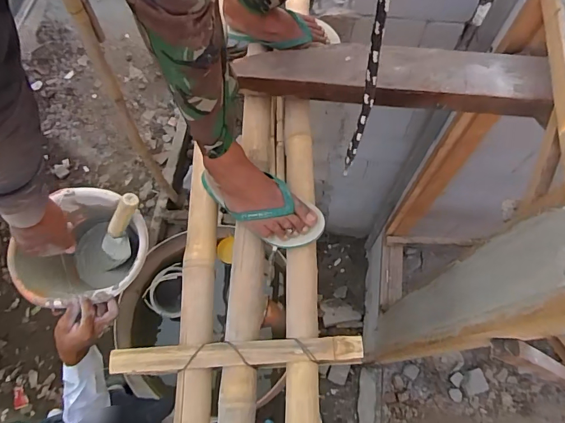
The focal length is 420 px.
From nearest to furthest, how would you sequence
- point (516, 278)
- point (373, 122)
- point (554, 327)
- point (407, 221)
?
point (554, 327), point (516, 278), point (373, 122), point (407, 221)

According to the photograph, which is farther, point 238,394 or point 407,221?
point 407,221

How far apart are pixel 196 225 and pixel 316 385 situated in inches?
14.87

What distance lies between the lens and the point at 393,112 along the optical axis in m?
1.587

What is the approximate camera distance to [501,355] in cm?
86.5

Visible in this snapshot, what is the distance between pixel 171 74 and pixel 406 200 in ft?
4.729

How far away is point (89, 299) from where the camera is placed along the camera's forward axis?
79.5 cm

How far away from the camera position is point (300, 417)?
0.706m

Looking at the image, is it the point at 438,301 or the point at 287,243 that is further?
the point at 438,301

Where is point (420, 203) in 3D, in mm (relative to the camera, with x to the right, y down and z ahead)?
(582, -32, 1758)

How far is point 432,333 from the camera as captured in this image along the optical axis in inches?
48.22

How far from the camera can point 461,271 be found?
1073 millimetres

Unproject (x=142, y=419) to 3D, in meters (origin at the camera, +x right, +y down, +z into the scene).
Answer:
(-0.710, 1.057, 2.110)

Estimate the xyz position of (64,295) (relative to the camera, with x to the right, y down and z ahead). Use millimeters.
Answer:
(-446, 173, 850)

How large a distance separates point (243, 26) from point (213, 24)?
372mm

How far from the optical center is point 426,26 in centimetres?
118.9

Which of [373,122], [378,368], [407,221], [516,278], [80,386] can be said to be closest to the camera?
[516,278]

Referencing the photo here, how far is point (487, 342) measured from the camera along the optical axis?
3.086ft

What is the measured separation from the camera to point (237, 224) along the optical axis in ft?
2.747

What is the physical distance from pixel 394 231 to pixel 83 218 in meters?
1.596

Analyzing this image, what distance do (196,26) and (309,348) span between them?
0.550 m

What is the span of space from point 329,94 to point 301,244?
33.3 centimetres
